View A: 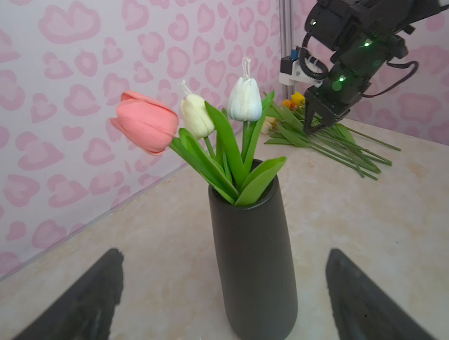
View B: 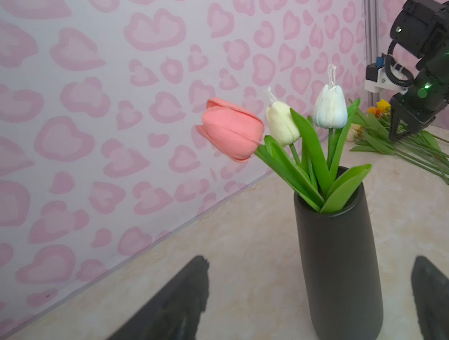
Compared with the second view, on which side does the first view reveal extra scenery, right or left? right
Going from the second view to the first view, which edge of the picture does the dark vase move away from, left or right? right
